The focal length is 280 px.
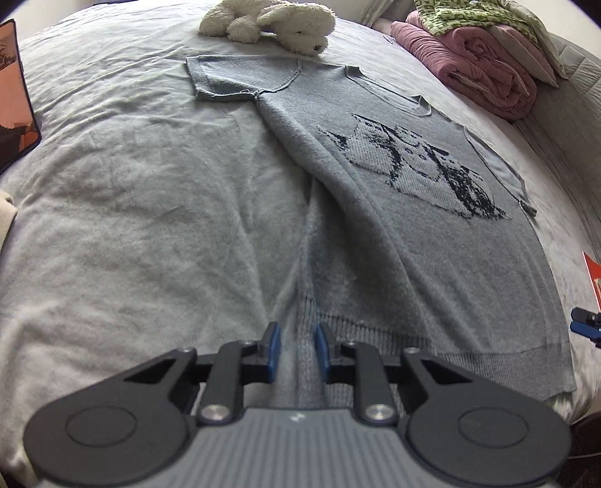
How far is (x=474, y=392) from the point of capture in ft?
0.20

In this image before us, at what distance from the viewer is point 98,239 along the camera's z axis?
0.499ft

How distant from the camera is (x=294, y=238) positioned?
19.5 centimetres

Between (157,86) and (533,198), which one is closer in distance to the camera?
(157,86)

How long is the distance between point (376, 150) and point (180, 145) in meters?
0.20

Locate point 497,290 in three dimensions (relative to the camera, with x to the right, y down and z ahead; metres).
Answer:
(0.209, 0.027, 0.238)

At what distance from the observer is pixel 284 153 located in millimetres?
240

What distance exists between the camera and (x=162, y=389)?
2.60 inches

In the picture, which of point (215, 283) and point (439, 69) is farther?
point (439, 69)

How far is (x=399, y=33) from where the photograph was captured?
0.92m

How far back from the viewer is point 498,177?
1.344ft

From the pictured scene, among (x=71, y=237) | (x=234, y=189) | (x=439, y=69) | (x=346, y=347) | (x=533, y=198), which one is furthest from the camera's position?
(x=439, y=69)

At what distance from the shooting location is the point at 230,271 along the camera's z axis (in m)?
0.17

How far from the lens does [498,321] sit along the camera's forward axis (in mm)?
216

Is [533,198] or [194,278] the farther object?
[533,198]

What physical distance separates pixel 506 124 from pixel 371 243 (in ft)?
3.63

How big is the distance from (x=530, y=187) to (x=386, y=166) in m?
0.53

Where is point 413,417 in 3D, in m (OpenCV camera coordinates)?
(0.028, 0.037, 0.056)

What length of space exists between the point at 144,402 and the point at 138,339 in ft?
0.29

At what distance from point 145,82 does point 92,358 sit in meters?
0.31

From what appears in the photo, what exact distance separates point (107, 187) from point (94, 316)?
10.1cm

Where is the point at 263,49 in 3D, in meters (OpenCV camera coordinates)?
(-0.060, -0.390, 0.398)

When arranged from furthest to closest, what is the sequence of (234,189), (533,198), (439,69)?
(439,69), (533,198), (234,189)
